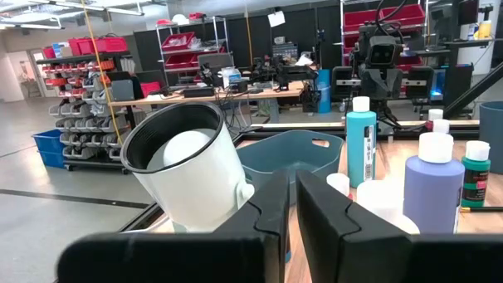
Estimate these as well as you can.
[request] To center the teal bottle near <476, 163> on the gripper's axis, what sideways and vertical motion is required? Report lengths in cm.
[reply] right by 29.0cm / down by 11.2cm
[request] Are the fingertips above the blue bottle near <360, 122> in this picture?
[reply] no
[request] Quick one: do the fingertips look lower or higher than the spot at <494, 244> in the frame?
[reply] higher
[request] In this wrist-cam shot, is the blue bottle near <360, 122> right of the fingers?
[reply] yes
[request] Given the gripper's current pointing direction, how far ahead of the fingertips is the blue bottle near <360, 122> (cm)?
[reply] 33.6cm
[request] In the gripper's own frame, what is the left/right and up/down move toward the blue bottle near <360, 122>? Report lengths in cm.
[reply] right by 14.5cm / down by 7.7cm
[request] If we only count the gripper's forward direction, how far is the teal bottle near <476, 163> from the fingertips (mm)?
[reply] 251mm
